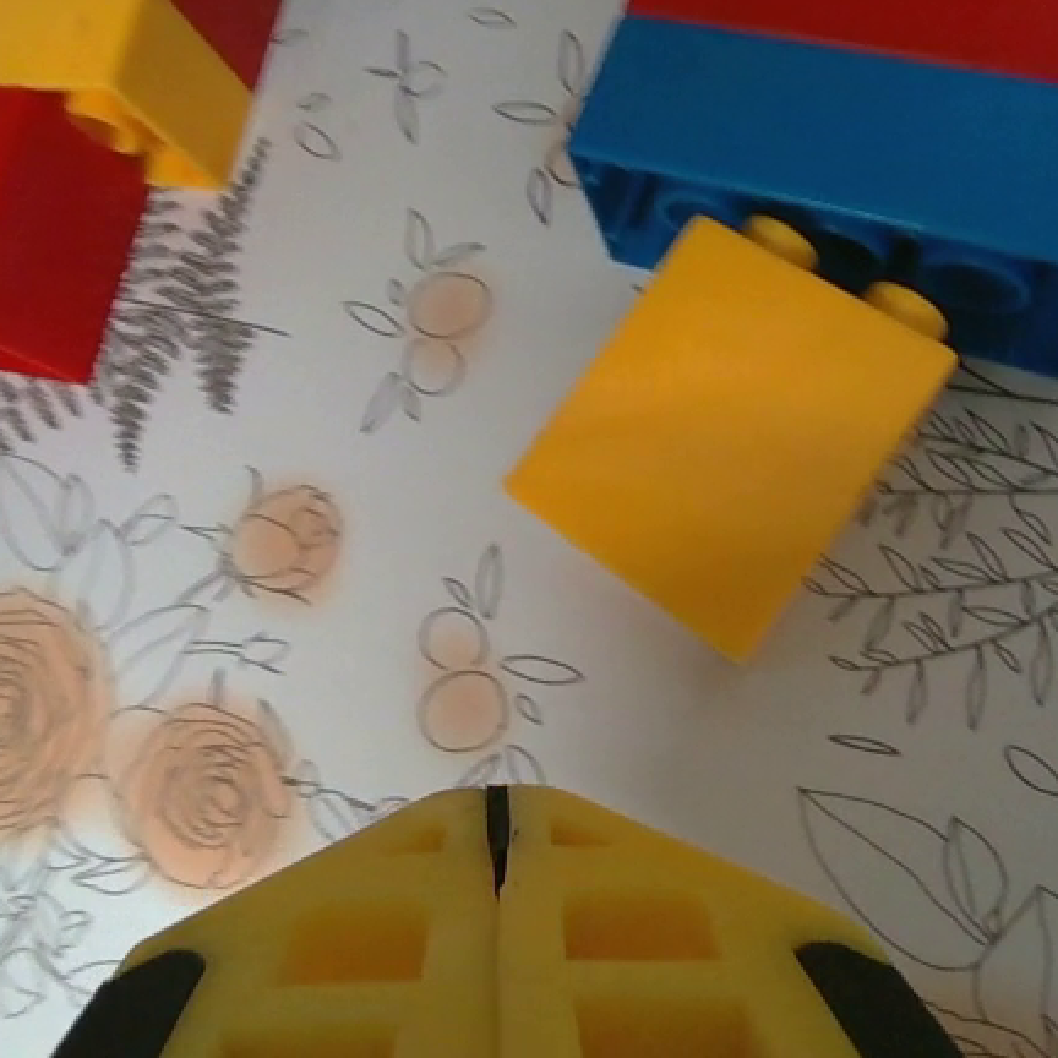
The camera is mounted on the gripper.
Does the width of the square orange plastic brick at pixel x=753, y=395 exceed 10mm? yes
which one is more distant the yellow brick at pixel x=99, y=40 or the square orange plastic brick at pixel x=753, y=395 The farther one is the yellow brick.
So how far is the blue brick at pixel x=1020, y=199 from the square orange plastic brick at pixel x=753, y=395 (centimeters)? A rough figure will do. Just about 3cm.
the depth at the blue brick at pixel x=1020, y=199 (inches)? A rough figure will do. Somewhere near 4in.
